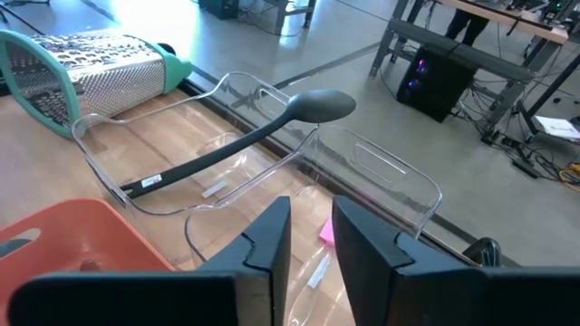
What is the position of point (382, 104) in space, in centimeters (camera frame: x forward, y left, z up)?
(262.9, -84.2, 50.0)

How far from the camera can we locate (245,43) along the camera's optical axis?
9.796 ft

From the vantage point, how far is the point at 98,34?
0.460 meters

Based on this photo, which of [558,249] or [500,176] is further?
[500,176]

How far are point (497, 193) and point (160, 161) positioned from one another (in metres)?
2.264

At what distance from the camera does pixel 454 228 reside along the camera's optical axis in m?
1.676

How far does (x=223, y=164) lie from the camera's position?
1.477ft

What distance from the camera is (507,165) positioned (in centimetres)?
228.5

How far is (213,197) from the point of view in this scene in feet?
1.314

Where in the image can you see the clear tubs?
[272, 136]

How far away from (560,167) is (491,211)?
43.23 inches

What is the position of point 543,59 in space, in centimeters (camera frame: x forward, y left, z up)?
(226.2, -197.7, 78.5)

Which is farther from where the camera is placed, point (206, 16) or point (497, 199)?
point (206, 16)

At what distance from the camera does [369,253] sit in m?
0.073

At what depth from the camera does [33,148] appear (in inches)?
15.68

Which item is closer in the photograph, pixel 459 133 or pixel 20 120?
pixel 20 120

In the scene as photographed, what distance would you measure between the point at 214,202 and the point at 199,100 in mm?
243

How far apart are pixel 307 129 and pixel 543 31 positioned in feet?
8.408
